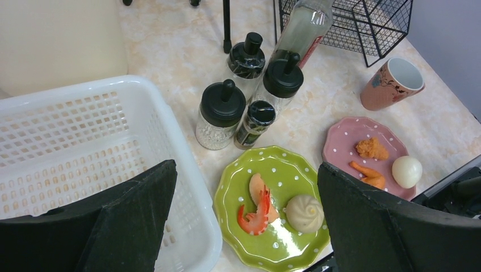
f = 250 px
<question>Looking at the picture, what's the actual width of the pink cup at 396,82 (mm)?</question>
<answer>It measures about 77 millimetres.</answer>
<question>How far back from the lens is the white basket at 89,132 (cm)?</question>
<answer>About 35 centimetres.</answer>
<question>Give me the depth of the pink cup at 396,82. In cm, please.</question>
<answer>45 centimetres.</answer>
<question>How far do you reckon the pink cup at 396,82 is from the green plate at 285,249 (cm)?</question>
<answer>Approximately 36 centimetres.</answer>
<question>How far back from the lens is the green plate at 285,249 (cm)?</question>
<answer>That's 37 centimetres.</answer>
